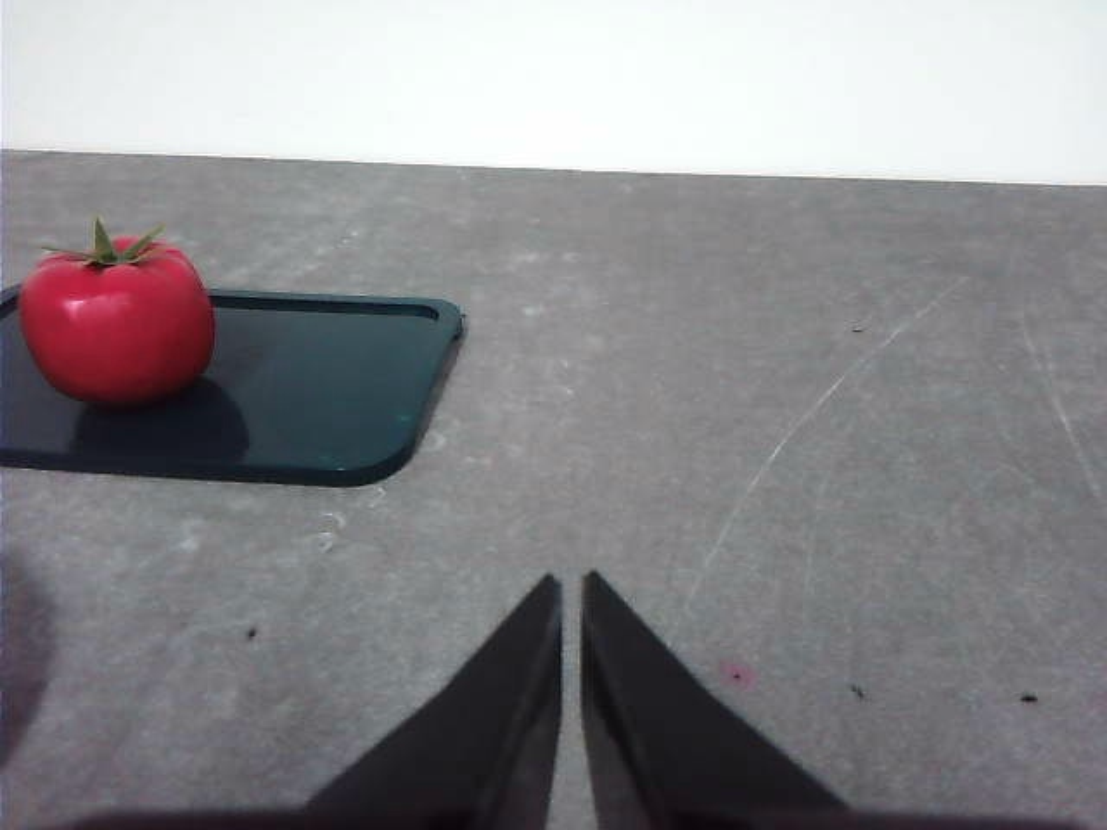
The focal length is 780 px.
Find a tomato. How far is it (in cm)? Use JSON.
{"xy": [116, 319], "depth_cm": 32.4}
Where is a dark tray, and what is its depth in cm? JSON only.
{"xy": [317, 393], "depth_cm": 37.6}
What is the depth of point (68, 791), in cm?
21.3
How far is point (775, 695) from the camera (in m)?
0.24
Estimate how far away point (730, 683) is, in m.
0.25
